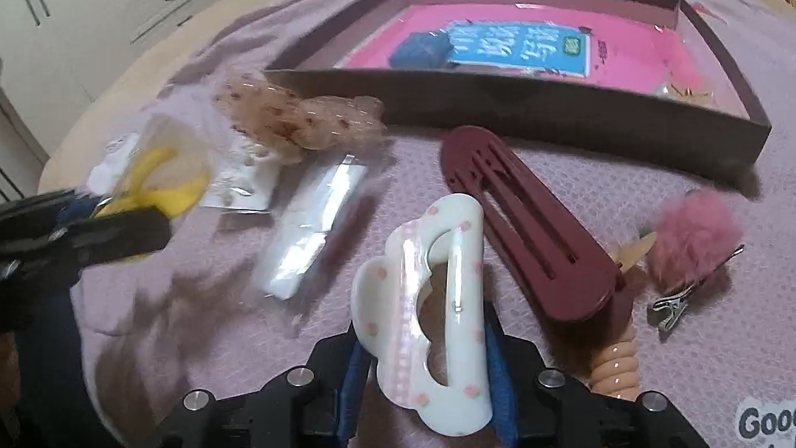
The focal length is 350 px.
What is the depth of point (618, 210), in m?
0.14
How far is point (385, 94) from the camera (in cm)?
18.2
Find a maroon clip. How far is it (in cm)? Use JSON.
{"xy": [560, 267], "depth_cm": 10.8}
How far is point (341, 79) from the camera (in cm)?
18.3
